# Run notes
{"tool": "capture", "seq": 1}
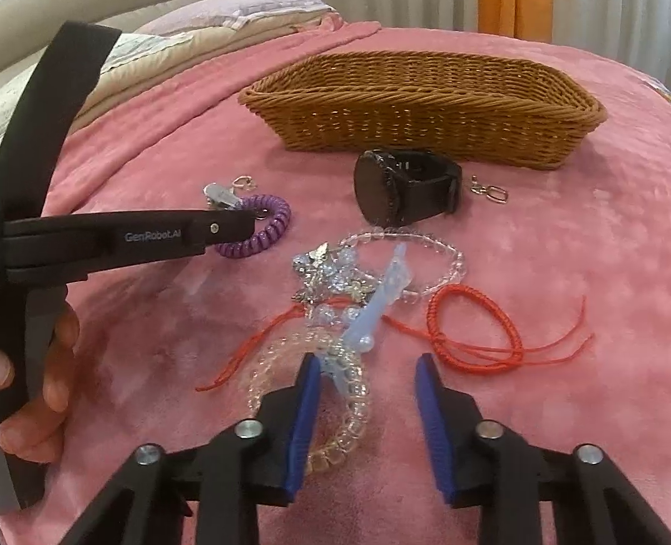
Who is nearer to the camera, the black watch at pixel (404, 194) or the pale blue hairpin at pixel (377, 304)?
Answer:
The pale blue hairpin.
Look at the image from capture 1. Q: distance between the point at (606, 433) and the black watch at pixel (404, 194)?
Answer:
15 cm.
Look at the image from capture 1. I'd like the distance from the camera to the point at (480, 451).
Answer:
7 cm.
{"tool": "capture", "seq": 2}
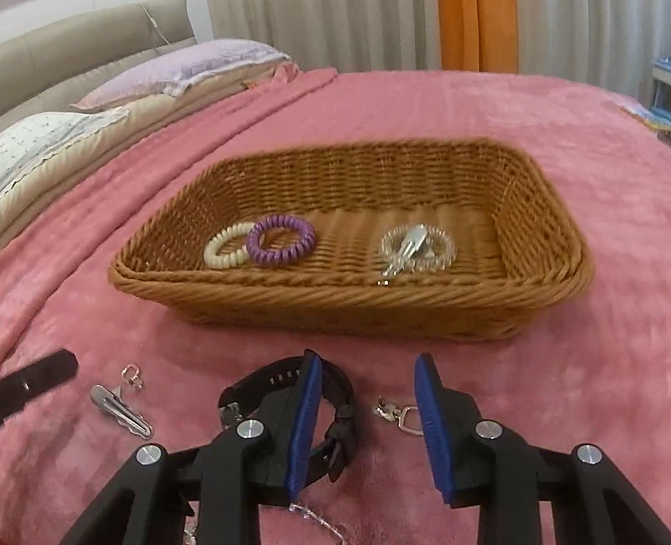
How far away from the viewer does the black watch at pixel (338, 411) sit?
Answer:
14 cm.
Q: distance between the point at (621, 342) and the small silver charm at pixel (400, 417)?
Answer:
14 cm.
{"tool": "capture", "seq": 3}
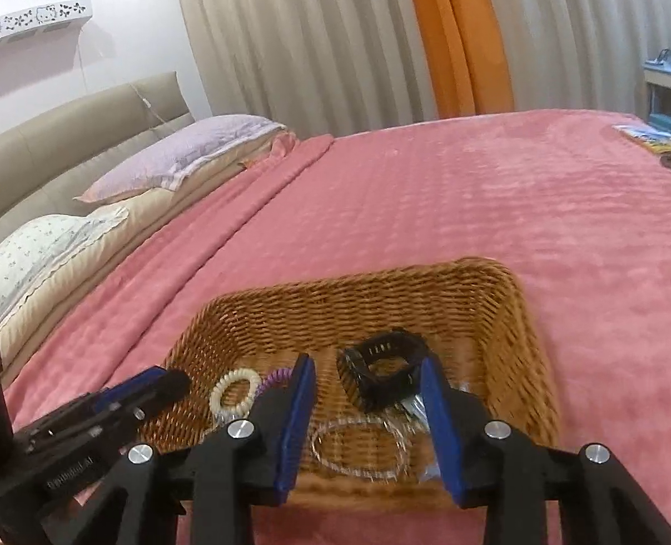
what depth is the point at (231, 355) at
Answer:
32 cm.
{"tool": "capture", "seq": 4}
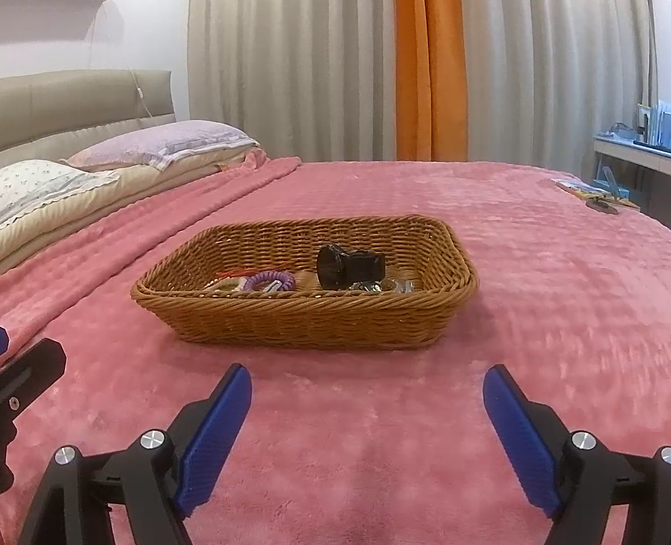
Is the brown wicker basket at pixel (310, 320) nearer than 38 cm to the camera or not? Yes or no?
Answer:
Yes.
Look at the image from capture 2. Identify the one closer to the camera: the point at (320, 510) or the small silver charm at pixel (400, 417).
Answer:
The point at (320, 510).
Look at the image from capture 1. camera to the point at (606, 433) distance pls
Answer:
9 cm.
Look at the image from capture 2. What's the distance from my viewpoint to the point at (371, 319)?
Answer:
17 cm.
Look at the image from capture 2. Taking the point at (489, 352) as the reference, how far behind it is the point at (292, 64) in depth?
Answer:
96 cm.
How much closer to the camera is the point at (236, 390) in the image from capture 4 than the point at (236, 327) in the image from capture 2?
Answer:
12 cm.
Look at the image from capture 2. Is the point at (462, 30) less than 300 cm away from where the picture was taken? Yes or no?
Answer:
Yes.
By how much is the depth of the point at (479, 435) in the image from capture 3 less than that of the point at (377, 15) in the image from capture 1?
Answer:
150 cm.
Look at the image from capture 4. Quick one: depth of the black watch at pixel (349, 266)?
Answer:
29 cm.
